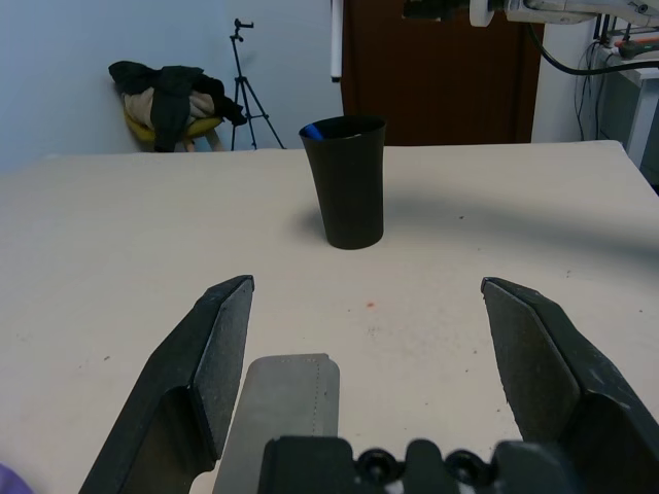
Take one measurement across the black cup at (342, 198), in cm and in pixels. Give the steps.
Real size ≈ 13.3 cm
Edges: (342, 116), (342, 248)
Size in pixels = 248 - 116 = 132 px
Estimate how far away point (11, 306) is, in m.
0.396
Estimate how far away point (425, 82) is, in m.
1.704
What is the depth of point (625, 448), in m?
0.066
